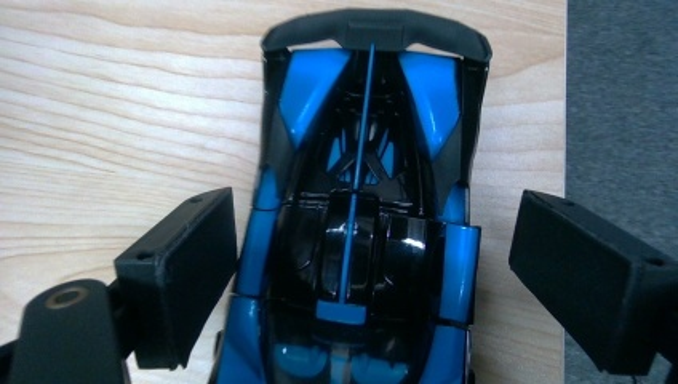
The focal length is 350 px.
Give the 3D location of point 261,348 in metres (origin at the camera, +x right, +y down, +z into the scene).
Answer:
(-0.017, 0.034, 0.076)

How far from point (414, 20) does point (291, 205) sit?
5.7cm

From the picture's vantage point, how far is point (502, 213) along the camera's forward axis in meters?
0.120

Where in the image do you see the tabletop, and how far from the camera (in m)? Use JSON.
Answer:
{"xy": [120, 120], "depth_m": 0.140}

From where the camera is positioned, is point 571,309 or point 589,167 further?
point 589,167

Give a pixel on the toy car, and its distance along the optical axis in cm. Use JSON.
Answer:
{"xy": [360, 216], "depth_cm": 7.6}

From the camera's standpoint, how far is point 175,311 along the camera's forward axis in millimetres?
65

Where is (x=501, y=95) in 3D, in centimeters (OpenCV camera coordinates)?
(6.3, -3.7, 13.3)

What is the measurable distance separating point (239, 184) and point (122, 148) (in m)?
0.051

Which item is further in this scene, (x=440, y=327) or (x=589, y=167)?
(x=589, y=167)

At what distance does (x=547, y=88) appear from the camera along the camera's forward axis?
13.3cm

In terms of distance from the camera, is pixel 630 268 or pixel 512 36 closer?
pixel 630 268

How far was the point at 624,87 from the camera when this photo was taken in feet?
2.594

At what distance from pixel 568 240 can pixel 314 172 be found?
0.192 ft

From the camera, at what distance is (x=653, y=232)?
69.8 centimetres

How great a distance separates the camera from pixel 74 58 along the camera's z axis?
0.150 metres

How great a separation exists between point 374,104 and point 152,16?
4.97 inches

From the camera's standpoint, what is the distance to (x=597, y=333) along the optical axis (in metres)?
0.067

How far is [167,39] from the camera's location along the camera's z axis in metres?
0.150
